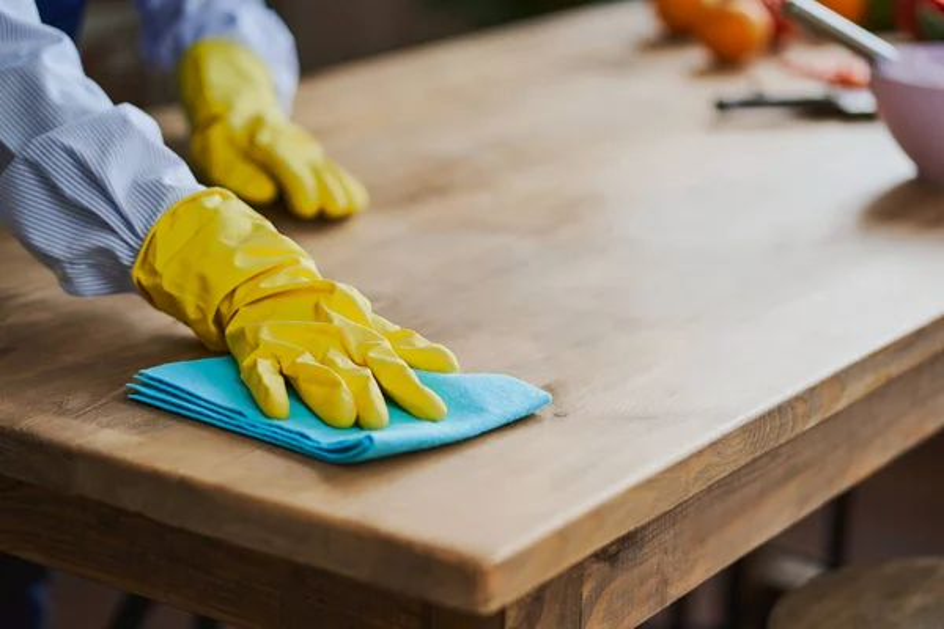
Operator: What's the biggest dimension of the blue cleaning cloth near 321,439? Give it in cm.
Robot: My estimate is 24.3 cm.
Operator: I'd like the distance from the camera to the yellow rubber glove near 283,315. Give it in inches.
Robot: That's 56.4 in.
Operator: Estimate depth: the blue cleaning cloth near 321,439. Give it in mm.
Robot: 1310 mm.
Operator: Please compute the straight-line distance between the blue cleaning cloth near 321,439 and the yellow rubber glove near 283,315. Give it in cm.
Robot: Roughly 14.5 cm in a straight line.
